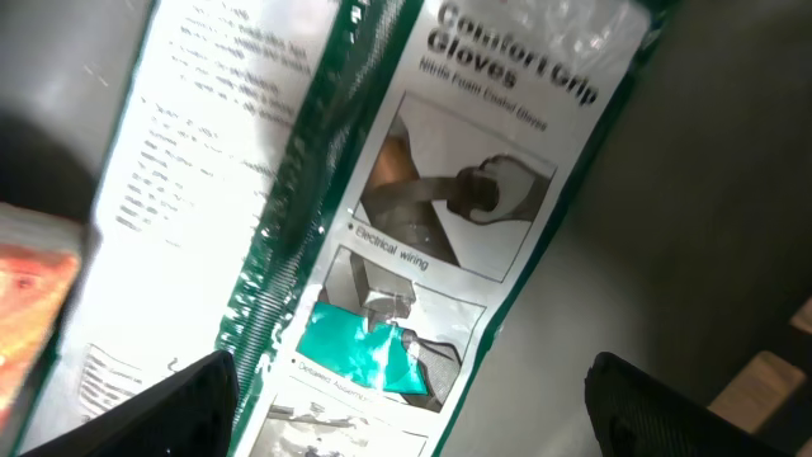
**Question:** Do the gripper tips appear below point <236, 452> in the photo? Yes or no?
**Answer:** no

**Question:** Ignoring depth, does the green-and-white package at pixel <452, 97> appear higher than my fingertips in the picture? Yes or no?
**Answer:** yes

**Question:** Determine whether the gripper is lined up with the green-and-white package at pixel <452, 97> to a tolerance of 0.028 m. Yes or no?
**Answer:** no

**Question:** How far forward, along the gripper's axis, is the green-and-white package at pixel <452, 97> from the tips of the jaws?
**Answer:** approx. 0.051 m

